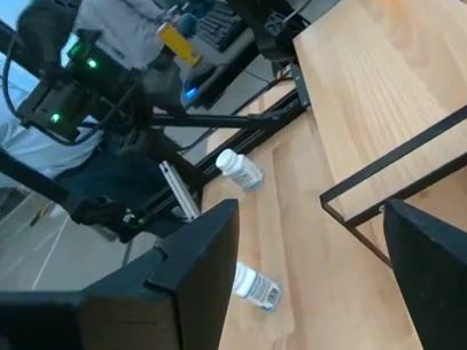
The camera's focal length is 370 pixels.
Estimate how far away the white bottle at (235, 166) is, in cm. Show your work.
Physical size: about 9.7 cm
Endpoints: (219, 155), (261, 185)
Size in pixels = sqrt((261 - 219)^2 + (185 - 155)^2) = 52 px
Distance from the camera = focal length * physical size / size in pixels = 370 * 9.7 / 52 = 69.0 cm
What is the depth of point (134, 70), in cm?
53.7
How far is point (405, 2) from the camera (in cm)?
46.0
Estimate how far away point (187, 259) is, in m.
0.068
